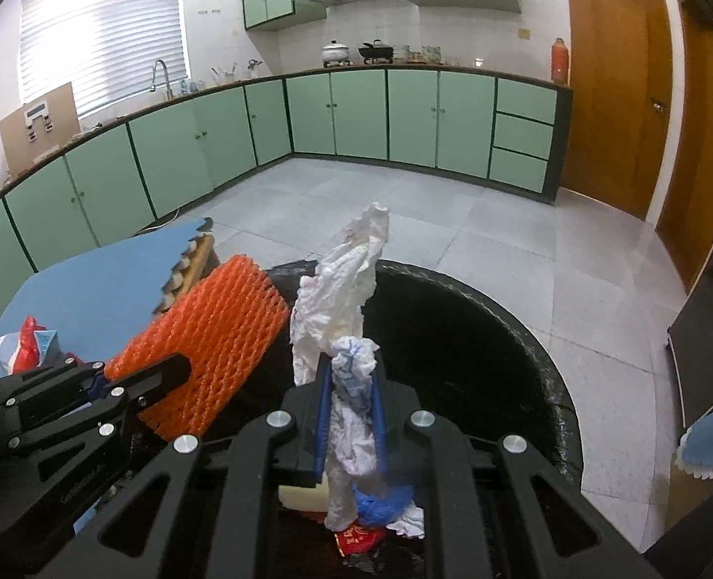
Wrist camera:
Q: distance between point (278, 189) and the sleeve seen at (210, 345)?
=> 189.1 cm.
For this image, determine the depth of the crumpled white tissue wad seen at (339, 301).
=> 11.6 cm.
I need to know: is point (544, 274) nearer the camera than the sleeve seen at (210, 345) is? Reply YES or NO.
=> NO.
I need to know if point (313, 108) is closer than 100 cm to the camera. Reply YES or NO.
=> NO.
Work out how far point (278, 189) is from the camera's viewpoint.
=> 187.1 cm.
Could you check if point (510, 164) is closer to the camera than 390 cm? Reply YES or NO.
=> YES.
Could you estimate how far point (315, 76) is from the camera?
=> 185.5 cm.
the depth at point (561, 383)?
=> 17.0 cm.
